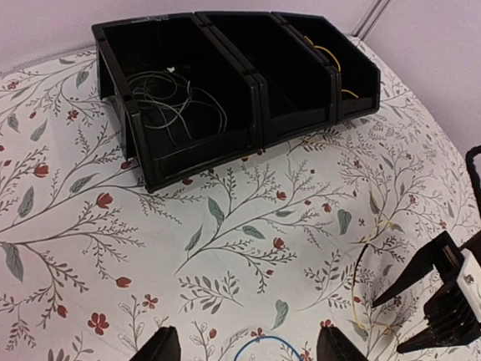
Q1. Moving forward 15 centimetres along where it's aimed, does the hand stay short of the black plastic three-compartment bin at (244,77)? (Y/N)
A1. Y

Q2. In the wrist-mounted camera's picture, how far above or below the tool's aim does the black plastic three-compartment bin appear? A rough figure will do. Answer in a sentence.
A2. In the gripper frame, the vertical correction needed to align with the black plastic three-compartment bin is 8 centimetres up.

